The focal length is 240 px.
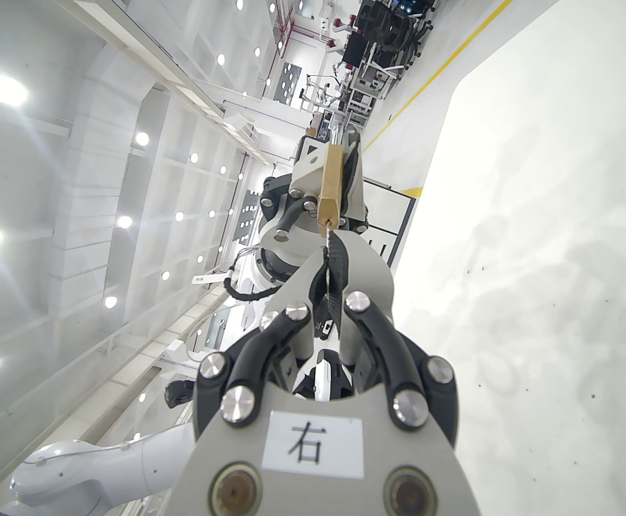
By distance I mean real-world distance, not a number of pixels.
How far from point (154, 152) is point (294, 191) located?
4.465 meters

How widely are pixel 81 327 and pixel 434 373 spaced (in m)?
4.761

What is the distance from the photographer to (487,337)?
240 millimetres

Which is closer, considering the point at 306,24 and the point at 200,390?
the point at 200,390

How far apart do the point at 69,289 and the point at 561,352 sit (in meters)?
4.370

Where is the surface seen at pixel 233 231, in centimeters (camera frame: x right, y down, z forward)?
(-230.6, -31.6, 631.2)

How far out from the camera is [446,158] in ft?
1.394

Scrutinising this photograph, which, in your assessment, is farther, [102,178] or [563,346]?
[102,178]

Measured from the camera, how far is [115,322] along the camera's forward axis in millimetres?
3692

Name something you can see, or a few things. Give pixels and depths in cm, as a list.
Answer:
- thin bright metal key (327,230): 13.2 cm

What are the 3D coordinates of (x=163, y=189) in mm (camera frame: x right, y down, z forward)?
(-2727, -926, 3984)

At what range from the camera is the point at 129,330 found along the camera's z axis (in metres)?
4.024

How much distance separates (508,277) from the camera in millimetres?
236

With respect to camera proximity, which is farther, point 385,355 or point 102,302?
point 102,302

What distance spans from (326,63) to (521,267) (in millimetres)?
6954

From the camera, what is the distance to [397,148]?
3162 millimetres

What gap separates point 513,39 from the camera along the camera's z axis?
314 mm

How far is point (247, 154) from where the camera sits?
6.341 m
